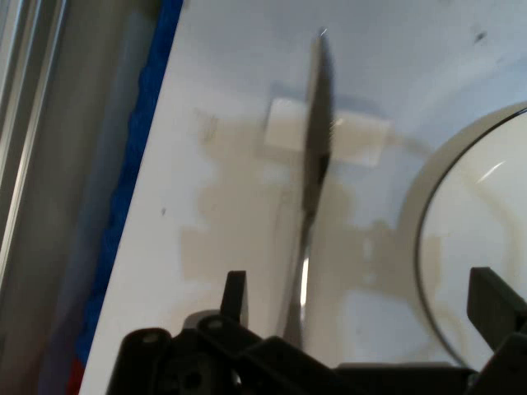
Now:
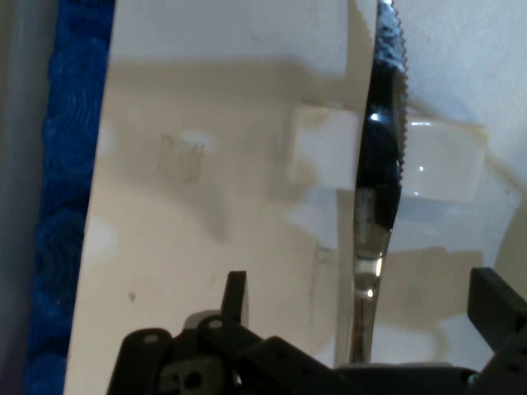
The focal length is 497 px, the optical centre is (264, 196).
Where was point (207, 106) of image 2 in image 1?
[222, 94]
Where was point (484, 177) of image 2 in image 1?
[387, 152]
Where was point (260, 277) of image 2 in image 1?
[244, 206]
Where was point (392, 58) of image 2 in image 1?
[329, 73]
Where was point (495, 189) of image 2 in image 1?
[393, 160]
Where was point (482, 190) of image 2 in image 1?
[385, 160]
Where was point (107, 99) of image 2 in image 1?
[164, 86]
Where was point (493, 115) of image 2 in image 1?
[394, 113]
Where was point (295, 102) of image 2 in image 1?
[274, 95]
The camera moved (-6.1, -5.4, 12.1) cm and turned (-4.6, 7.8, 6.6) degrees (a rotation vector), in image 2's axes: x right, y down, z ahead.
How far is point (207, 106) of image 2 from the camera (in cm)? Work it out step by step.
Same point in image 1: (222, 94)
Lens distortion: small
With the camera's turn undone = (222, 94) rotated by (4.6, -7.8, -6.6) degrees = (137, 59)
Shift in x = 137 − 207 = -70 px
Pixels from centre = 137 − 264 = -127 px
Depth = (focal length × move right − pixels from centre × move ahead) / shift = (497 × (-6.1) − (-127) × 12.1) / (-70) = (-3031.7 − (-1536.7)) / (-70) = -1495 / (-70) = 21.4 cm
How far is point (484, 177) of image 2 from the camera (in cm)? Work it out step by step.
Same point in image 1: (387, 152)
Lens distortion: small
With the camera's turn undone = (387, 152) rotated by (4.6, -7.8, -6.6) degrees = (310, 103)
Shift in x = 310 − 484 = -174 px
Pixels from centre = 310 − 264 = 46 px
Depth = (focal length × move right − pixels from centre × move ahead) / shift = (497 × (-6.1) − 46 × 12.1) / (-174) = (-3031.7 − 556.6) / (-174) = -3588.3 / (-174) = 20.6 cm
